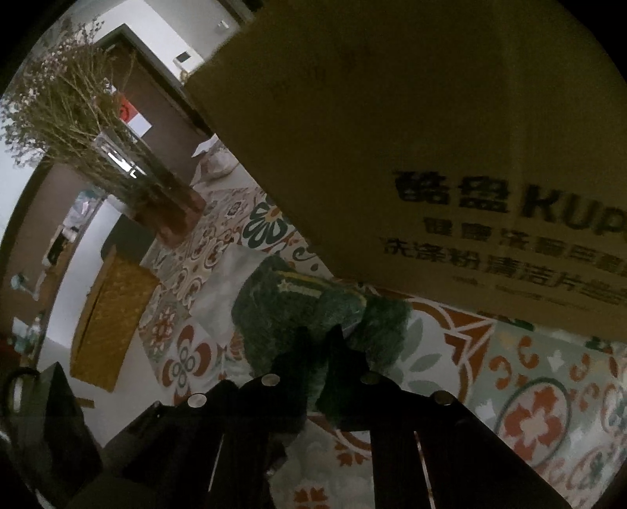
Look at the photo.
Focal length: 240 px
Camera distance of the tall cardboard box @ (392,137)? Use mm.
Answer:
52
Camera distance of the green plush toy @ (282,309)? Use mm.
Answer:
146
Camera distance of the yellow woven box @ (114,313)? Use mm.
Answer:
290
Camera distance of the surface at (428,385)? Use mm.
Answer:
111
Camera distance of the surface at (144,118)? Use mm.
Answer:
1195
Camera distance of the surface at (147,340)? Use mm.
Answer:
284
